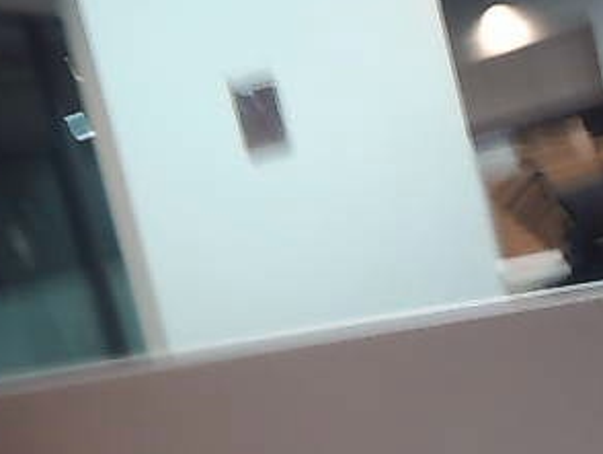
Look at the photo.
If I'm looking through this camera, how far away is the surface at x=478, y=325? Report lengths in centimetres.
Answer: About 81 cm.
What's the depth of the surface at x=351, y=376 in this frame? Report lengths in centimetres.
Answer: About 88 cm.
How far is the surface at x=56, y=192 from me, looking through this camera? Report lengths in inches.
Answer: About 177 in.
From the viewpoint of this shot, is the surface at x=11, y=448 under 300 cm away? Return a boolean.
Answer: True
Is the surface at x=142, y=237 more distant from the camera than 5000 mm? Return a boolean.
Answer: False
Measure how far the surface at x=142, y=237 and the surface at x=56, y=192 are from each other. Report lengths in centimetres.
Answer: About 235 cm.
